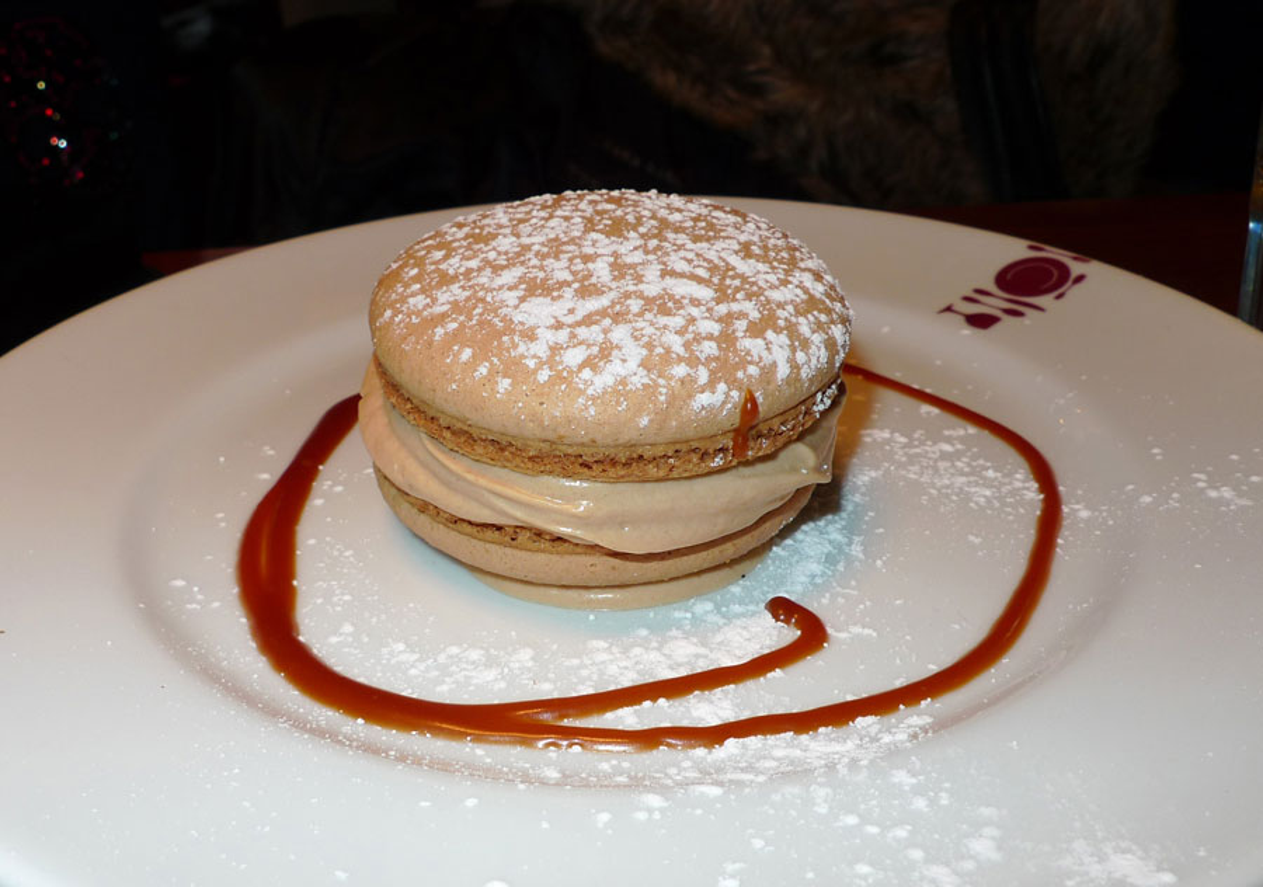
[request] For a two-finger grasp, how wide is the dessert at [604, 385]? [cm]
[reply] 7.5
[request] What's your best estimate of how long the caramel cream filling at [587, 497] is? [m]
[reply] 0.070
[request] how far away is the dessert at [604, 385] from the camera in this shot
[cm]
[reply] 26.6
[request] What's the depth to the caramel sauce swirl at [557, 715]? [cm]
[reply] 26.3
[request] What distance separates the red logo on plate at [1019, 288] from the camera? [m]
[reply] 0.366
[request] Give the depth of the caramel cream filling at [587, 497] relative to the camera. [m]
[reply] 0.273
